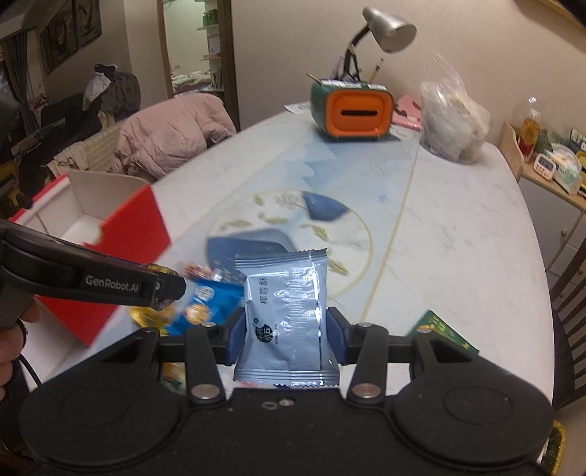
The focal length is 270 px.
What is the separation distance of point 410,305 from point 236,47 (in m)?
1.37

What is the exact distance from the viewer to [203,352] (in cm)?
7.6

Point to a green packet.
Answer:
(444, 331)

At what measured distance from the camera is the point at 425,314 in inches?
11.57

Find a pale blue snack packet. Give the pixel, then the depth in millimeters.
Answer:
(286, 311), 140 millimeters

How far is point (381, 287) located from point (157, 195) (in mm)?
441

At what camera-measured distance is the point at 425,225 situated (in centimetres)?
41.3

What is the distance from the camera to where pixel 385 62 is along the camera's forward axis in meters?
0.82

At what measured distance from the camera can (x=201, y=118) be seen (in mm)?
1037

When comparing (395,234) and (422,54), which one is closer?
(395,234)

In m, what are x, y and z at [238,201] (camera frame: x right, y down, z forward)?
(-0.085, -0.083, 0.464)

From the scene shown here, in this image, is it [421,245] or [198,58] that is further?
[198,58]

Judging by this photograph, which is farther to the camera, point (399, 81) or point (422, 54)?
point (399, 81)

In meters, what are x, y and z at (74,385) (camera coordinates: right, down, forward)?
(-0.054, 0.034, 0.046)

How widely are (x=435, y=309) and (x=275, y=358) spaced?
25.3 cm

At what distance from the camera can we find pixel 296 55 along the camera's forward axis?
3.184ft

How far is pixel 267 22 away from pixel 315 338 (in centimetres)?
132.4

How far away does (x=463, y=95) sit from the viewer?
0.53 meters

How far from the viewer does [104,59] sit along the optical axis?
1.45 metres

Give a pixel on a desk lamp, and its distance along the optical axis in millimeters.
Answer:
(388, 31), 539 millimeters
